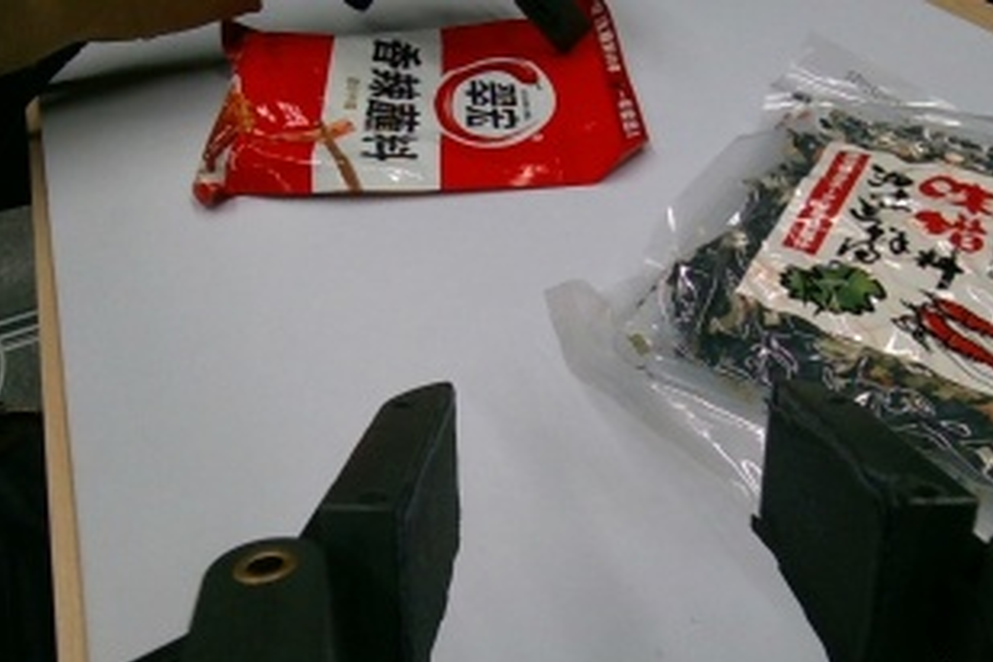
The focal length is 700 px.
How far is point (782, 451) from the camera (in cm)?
9.3
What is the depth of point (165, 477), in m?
0.230
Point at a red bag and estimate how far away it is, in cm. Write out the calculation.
Position in the image: (454, 107)
Edges: (218, 115), (632, 89)
Apparent span = √((632 - 218)² + (115 - 89)²) = 415 px
Physical span ≈ 20.3 cm
Depth = focal length × physical span / apparent span = 700 × 20.3 / 415 = 34.2 cm
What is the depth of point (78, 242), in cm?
30.9
